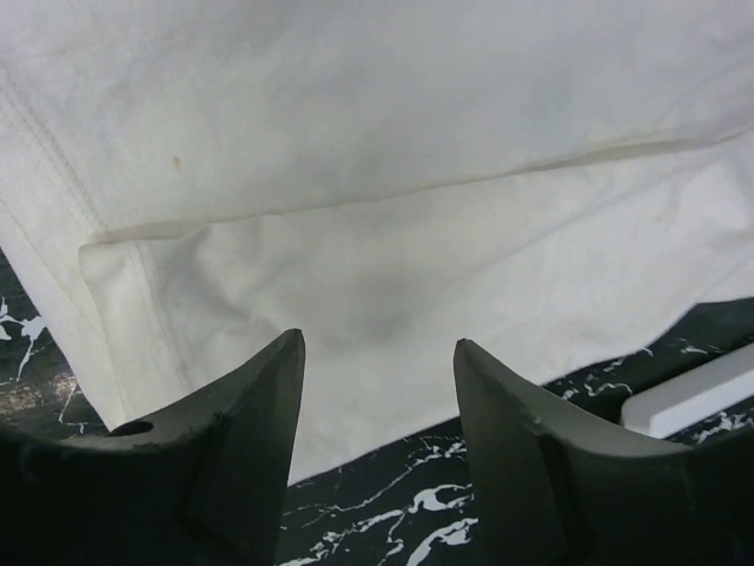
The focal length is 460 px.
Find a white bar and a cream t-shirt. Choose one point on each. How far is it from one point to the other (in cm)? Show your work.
White bar: at (695, 401), depth ≈ 30.2 cm
Cream t-shirt: at (389, 142), depth ≈ 17.8 cm
Difference across the image ≈ 24.3 cm
Depth difference = 30.2 - 17.8 = 12.4 cm
Distance = √(difference across the image² + depth difference²) = √(24.3² + 12.4²) = 27.3 cm
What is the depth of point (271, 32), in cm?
14.8
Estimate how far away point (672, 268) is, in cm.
25.4
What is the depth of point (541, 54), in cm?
18.8
